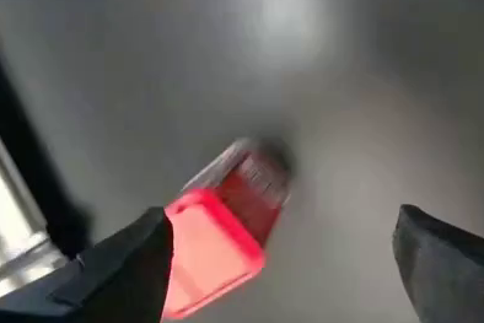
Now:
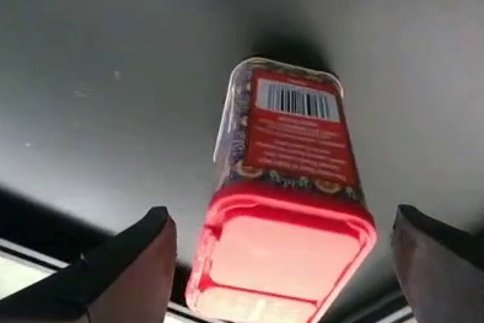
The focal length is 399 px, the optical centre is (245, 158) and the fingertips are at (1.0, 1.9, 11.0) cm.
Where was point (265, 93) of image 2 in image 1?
[250, 164]
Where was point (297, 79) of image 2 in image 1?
[271, 168]
